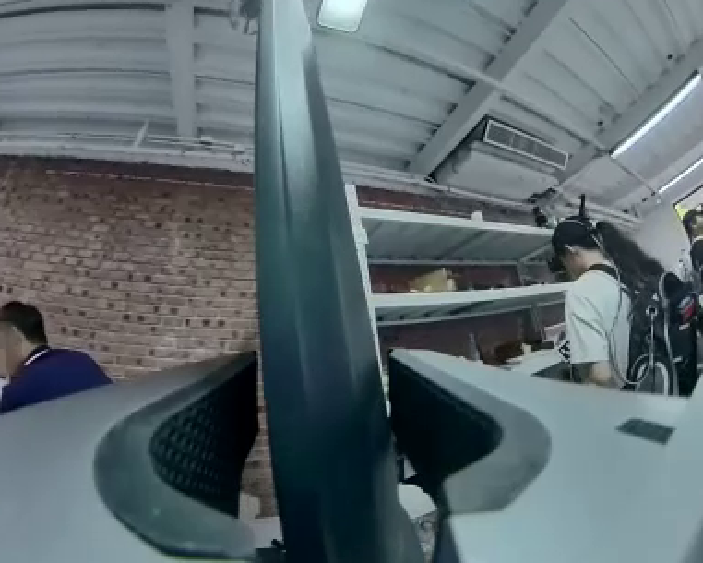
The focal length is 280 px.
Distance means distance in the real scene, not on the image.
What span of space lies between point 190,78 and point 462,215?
2.426 metres

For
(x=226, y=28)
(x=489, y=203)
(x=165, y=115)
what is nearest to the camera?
(x=226, y=28)

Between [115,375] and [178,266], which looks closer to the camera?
[115,375]

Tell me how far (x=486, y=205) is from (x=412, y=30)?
1.889 metres

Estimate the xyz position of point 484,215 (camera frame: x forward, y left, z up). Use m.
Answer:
(2.593, -1.330, 0.616)

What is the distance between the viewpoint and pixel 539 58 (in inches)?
55.54

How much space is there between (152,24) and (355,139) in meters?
1.682

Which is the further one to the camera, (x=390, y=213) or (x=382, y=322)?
(x=382, y=322)

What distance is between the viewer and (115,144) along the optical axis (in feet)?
4.587

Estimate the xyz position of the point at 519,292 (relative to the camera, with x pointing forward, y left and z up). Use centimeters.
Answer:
(148.6, -94.3, -9.1)

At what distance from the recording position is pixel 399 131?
6.791ft

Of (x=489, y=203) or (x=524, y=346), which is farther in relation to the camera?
(x=489, y=203)

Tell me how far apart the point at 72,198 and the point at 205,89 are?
3.864ft

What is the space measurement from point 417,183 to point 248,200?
139.5 cm

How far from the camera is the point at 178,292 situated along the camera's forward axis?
1.434m

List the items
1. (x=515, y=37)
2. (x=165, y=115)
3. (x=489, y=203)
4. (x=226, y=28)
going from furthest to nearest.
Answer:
(x=489, y=203), (x=165, y=115), (x=515, y=37), (x=226, y=28)

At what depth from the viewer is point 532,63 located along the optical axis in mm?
1461

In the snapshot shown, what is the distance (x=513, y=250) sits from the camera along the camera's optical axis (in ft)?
6.840

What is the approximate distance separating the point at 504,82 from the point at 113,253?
2750mm

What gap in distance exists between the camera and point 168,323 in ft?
4.514

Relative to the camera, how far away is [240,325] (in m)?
1.530

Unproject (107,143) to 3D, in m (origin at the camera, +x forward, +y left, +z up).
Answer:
(1.374, 1.731, 0.903)

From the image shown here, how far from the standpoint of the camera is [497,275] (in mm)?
2356
